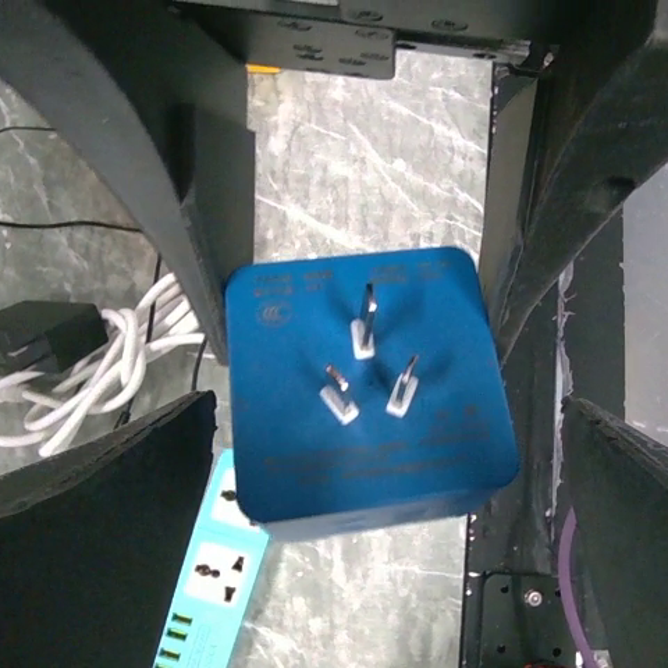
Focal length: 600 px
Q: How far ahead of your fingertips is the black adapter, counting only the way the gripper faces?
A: About 152 millimetres.
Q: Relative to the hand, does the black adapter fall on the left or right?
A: The answer is left.
